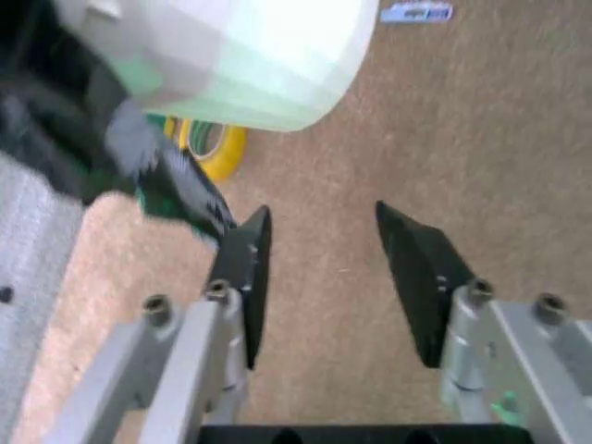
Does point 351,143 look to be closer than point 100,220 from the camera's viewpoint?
Yes

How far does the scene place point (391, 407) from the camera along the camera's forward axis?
38.4 centimetres

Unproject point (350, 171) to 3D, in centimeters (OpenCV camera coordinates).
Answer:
(9.0, -6.0, 47.2)

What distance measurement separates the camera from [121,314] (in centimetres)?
60.0

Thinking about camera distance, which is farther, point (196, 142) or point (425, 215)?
point (196, 142)

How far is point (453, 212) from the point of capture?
40.5 cm

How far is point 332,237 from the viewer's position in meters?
0.46

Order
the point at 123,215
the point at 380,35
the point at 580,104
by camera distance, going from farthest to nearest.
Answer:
the point at 123,215 > the point at 380,35 > the point at 580,104

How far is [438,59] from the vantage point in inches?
17.82

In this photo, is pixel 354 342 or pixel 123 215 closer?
pixel 354 342

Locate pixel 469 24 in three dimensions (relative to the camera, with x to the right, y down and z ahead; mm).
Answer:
(264, -222, 444)

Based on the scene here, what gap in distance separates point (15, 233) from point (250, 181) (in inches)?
28.58

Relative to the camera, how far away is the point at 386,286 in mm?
418

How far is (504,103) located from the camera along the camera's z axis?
407mm

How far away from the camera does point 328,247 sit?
0.46 metres

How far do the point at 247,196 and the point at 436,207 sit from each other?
0.31 meters

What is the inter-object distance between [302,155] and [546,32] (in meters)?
0.36

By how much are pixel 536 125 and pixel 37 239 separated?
3.459 feet

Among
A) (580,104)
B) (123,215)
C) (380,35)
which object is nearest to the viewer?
(580,104)

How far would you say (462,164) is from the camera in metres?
0.41

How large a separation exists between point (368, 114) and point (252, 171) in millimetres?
219

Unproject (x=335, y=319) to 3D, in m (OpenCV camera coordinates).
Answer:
(0.061, 0.106, 0.434)

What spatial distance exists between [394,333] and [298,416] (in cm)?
16.1
